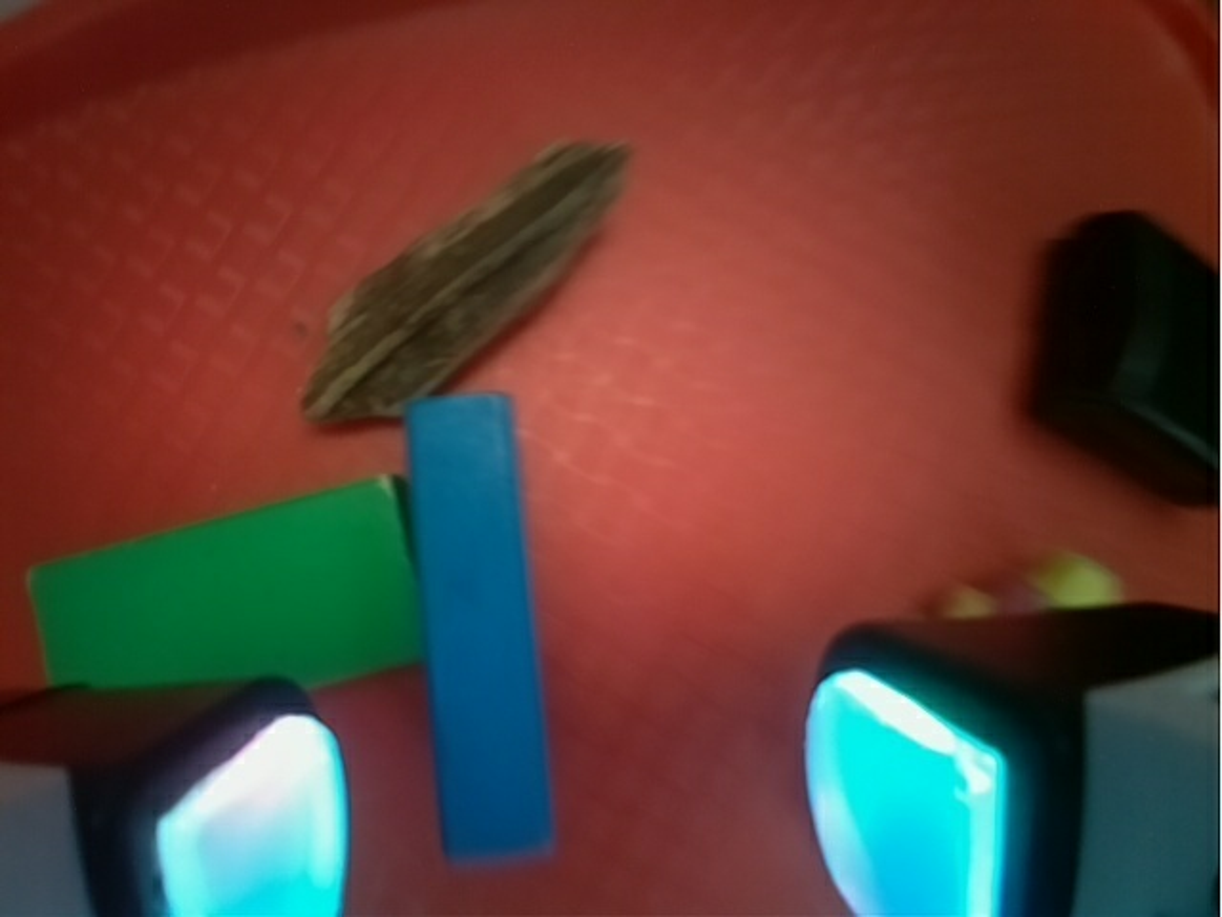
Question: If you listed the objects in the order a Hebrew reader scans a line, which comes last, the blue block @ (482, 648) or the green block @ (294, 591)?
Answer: the green block

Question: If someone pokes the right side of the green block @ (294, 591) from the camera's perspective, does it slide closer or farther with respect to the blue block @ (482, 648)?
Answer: farther

